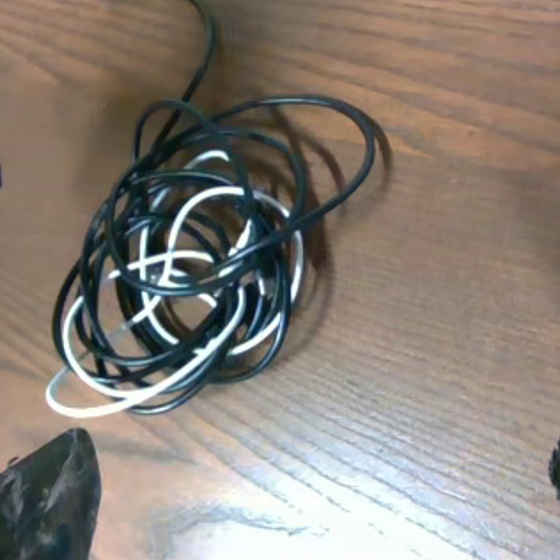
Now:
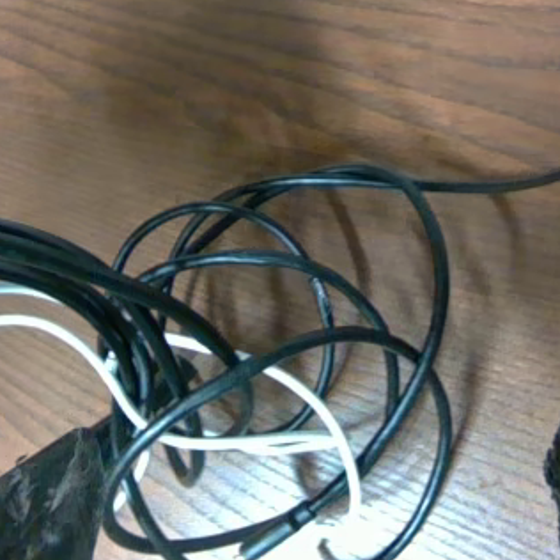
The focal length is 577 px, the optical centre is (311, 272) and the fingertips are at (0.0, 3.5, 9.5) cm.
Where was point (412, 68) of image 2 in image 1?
[458, 74]
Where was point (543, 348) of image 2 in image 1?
out of view
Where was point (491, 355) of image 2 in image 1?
[526, 318]
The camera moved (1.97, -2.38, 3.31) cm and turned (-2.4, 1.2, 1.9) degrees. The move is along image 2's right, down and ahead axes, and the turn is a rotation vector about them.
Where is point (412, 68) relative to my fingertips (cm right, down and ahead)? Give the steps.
Same point in image 1: (458, 74)
Lens distortion: small
With the camera's turn undone = (458, 74) rotated by (2.4, -1.2, -1.9) degrees = (440, 43)
Parallax in x = 440 - 412 = 28 px
Pixels from centre = 440 - 311 = 129 px
Depth = (focal length * move right - pixels from centre * move ahead) / parallax = (577 * 1.97 - 129 * 3.31) / 28 = (1136.69 - 426.99) / 28 = 709.7 / 28 = 25.3 cm
Right of the camera = (x - centre x) * depth / focal length = (412 - 311) * 25.3 / 577 = 4.4 cm
Down from the camera = (y - centre y) * depth / focal length = (68 - 272) * 25.3 / 577 = -8.9 cm
From the fingertips = (right, down, depth) - fingertips = (4.4, -8.9, 25.3) - (0.0, 3.5, 9.5) = (4.4, -12.4, 15.8) cm
Between the fingers? no
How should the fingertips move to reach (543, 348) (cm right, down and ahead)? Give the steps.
Same point in image 1: out of view, so can't triangulate
Depth by eye: about 20.5 cm
Right of the camera = (x - centre x) * depth / focal length = (543 - 311) * 20.5 / 577 = 8.2 cm
Down from the camera = (y - centre y) * depth / focal length = (348 - 272) * 20.5 / 577 = 2.7 cm
From the fingertips = (right, down, depth) - fingertips = (8.2, 2.7, 20.5) - (0.0, 3.5, 9.5) = (8.2, -0.8, 11.0) cm
Between the fingers? no
